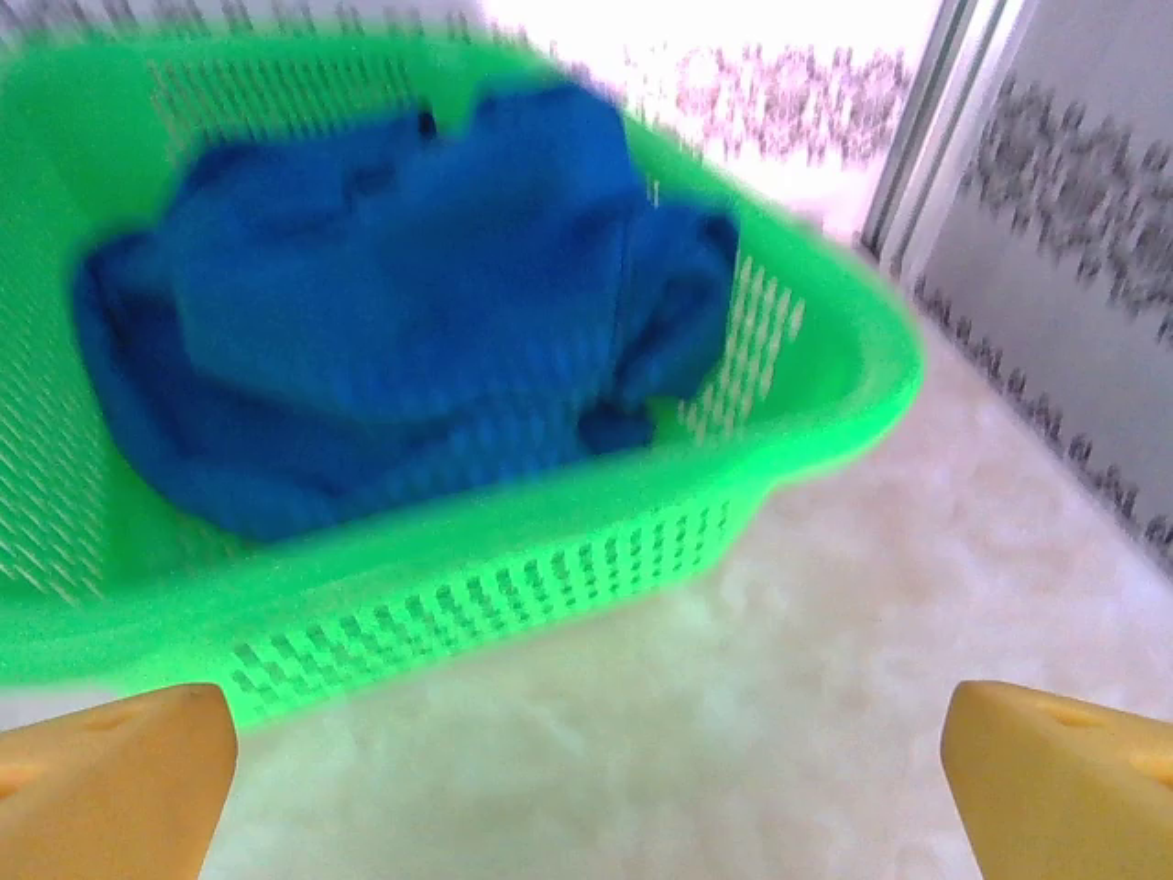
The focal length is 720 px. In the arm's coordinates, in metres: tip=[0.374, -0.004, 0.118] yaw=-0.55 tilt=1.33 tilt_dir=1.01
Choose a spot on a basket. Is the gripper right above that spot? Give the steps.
Basket: at (820, 321)
Where the gripper would land: below the image
Offset right in the image: about 0.073 m
Offset up in the image: about 0.148 m
Image right, in the arm's axes = (cos(yaw), sin(yaw)) = (cos(-0.55), sin(-0.55)) = (0.853, -0.523)
Image up, in the arm's axes = (-sin(yaw), cos(yaw)) = (0.523, 0.853)
Move = offset right * image right + offset up * image up = 0.073 * (0.853, -0.523) + 0.148 * (0.523, 0.853) = (0.140, 0.088) m
Goal = tip + move = (0.374, -0.004) + (0.140, 0.088) = (0.514, 0.084) m
Length of the move = sqrt(0.140^2 + 0.088^2) = 0.165 m
Lined up (within 0.02 m)? 0.165 >= 0.02, so no
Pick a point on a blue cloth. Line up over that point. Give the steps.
Blue cloth: at (369, 319)
Where the gripper would land: below the image
Offset right in the image: about -0.059 m
Offset up in the image: about 0.125 m
Image right, in the arm's axes = (cos(yaw), sin(yaw)) = (cos(-0.55), sin(-0.55)) = (0.853, -0.523)
Image up, in the arm's axes = (-sin(yaw), cos(yaw)) = (0.523, 0.853)
Move = offset right * image right + offset up * image up = -0.059 * (0.853, -0.523) + 0.125 * (0.523, 0.853) = (0.015, 0.137) m
Goal = tip + move = (0.374, -0.004) + (0.015, 0.137) = (0.389, 0.133) m
Length of the move = sqrt(0.015^2 + 0.137^2) = 0.138 m
Already lined up (within 0.02 m)? 0.138 >= 0.02, so no
